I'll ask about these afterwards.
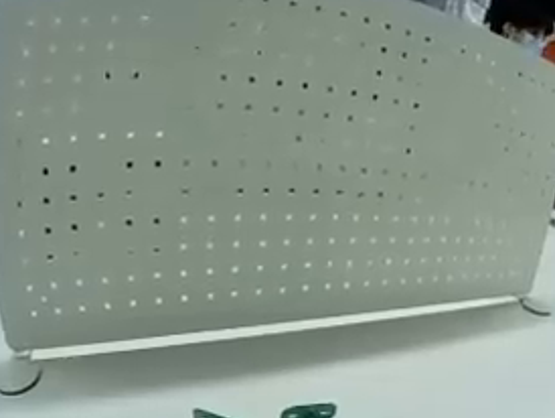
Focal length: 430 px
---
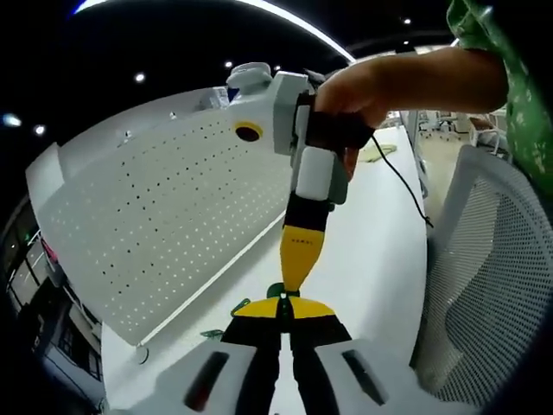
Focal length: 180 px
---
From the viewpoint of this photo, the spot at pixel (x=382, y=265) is 25.6 centimeters away.
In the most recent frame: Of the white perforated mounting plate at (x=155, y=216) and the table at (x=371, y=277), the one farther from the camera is the white perforated mounting plate.
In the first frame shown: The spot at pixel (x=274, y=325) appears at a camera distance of 46.0 centimeters.
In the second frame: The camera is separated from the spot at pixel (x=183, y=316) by 30.7 centimeters.
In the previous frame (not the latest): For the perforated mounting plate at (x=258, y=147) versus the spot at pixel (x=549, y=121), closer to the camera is the perforated mounting plate at (x=258, y=147).
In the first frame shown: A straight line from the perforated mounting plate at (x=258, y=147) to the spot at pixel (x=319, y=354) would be 21.0 centimeters long.
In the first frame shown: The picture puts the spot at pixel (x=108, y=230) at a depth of 36.7 centimeters.
